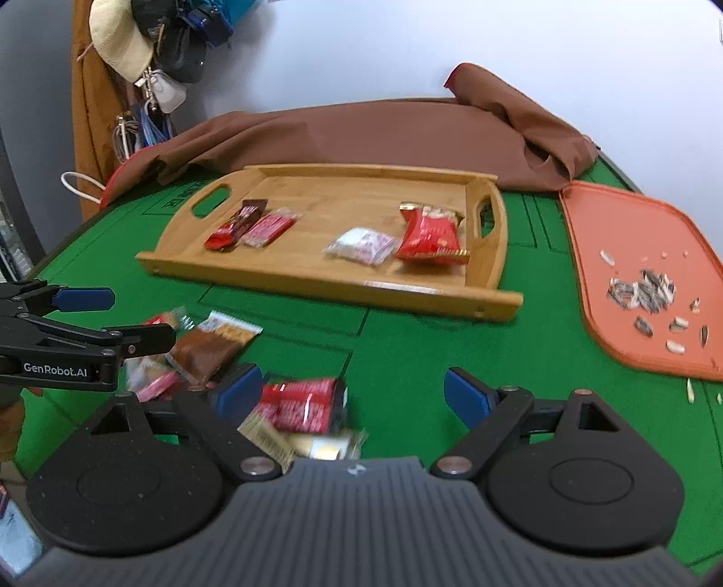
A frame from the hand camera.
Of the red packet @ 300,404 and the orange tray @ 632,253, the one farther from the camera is the orange tray.
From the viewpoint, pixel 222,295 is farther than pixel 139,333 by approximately thirteen centimetres.
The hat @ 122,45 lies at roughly fifty-two centimetres from the camera.
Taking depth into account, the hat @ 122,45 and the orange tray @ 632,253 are one hundred ten centimetres apart.
